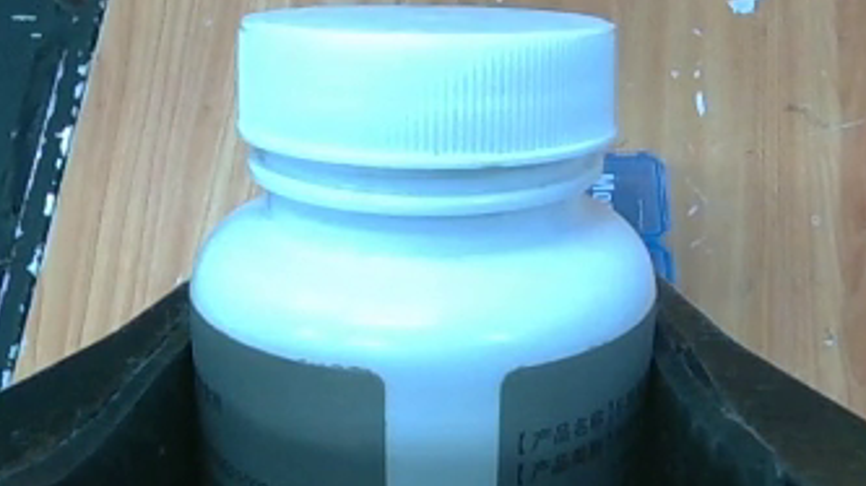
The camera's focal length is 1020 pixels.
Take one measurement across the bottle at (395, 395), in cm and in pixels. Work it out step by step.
True span ≈ 4.5 cm
Edge pixels: (198, 395), (643, 395)
Span in pixels = 643 − 198 = 445 px
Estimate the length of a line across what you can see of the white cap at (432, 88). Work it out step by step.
True span ≈ 3.7 cm
Edge pixels: (240, 88), (615, 88)
Span in pixels = 615 − 240 = 375 px
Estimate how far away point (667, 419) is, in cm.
10.0
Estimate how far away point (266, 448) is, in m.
0.093
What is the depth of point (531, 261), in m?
0.094
